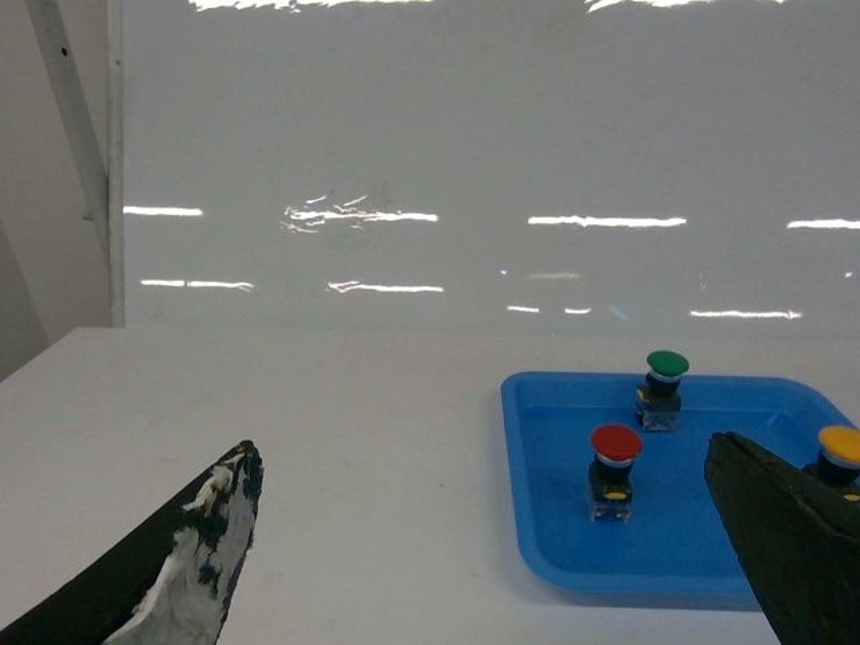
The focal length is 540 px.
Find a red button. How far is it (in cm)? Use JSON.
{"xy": [616, 442], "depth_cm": 40.6}
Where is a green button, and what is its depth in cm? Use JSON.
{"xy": [664, 362], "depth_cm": 50.9}
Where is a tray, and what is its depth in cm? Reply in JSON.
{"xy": [554, 538], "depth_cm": 41.8}
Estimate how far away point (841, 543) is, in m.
0.07
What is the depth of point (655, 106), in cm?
67.4
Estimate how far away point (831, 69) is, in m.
0.66
